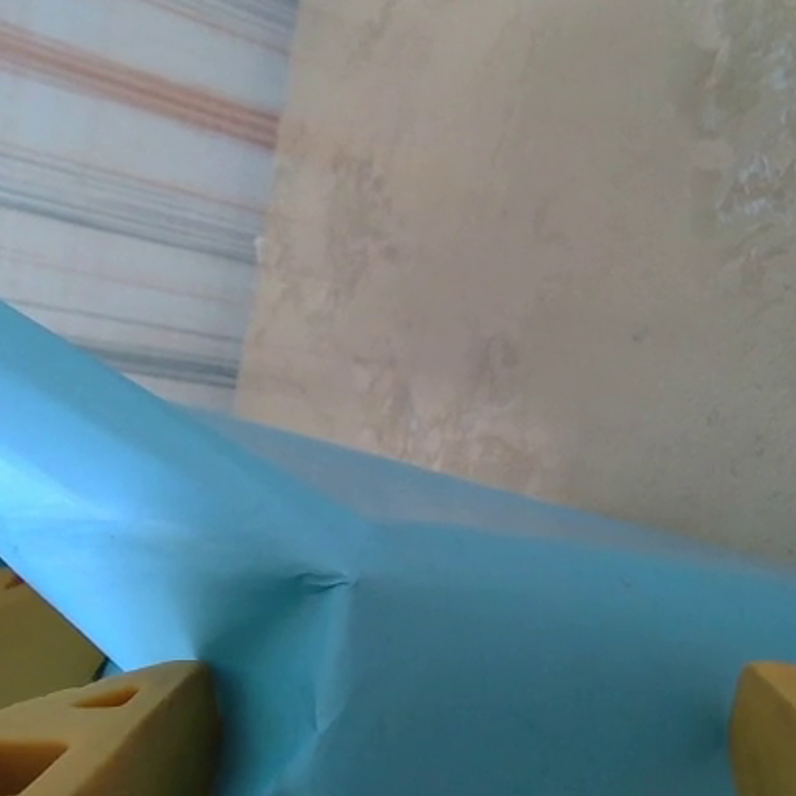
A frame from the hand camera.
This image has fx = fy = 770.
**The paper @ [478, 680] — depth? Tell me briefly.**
The camera is 3.5 inches from the paper @ [478, 680].

